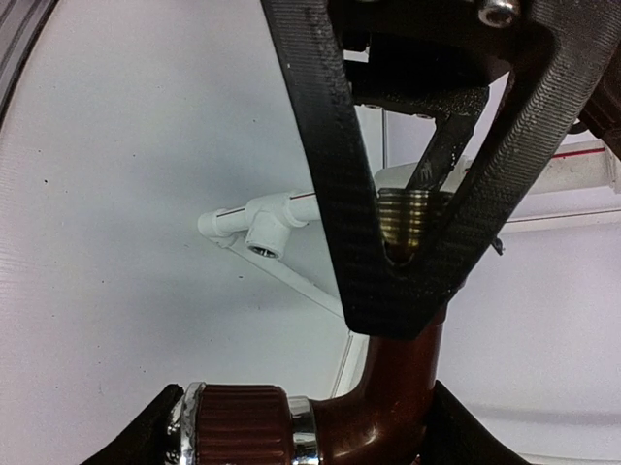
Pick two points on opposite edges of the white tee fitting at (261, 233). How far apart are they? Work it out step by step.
Actual size ~ 5.4 cm
Edge pixels: (254, 199), (266, 256)
Size in pixels = sqrt((266 - 254)**2 + (256 - 199)**2) = 58 px
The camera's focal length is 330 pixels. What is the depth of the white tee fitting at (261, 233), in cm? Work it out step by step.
Depth = focal length * actual size / size in pixels = 330 * 5.4 / 58 = 30.7 cm
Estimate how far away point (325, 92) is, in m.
0.061
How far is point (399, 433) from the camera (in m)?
0.072
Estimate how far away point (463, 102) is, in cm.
9.5
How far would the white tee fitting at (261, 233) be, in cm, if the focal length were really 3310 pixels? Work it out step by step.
Depth = focal length * actual size / size in pixels = 3310 * 5.4 / 58 = 308.2 cm
